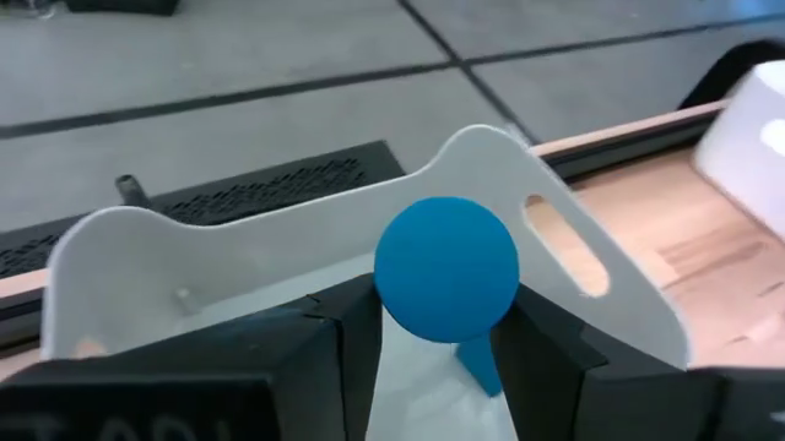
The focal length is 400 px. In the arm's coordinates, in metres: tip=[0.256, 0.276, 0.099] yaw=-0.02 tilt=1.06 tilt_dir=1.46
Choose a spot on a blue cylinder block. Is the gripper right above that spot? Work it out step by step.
Blue cylinder block: at (448, 265)
Where the gripper would land: (433, 294)
Offset right in the image ≈ -0.003 m
Offset up in the image ≈ -0.009 m, ignoring height (the point only appears above the landing spot because of the viewpoint)
Image right, in the arm's axes = (cos(yaw), sin(yaw)) = (cos(-0.02), sin(-0.02)) = (1.000, -0.020)
Image up, in the arm's axes = (-sin(yaw), cos(yaw)) = (0.020, 1.000)
Move = offset right * image right + offset up * image up = -0.003 * (1.000, -0.020) + (-0.009) * (0.020, 1.000) = (-0.003, -0.009) m
Target = tip + move = (0.256, 0.276) + (-0.003, -0.009) = (0.253, 0.267) m
Length of the move = sqrt((-0.003)^2 + (-0.009)^2) = 0.009 m
Lined up (within 0.02 m)? 0.009 < 0.02, so yes
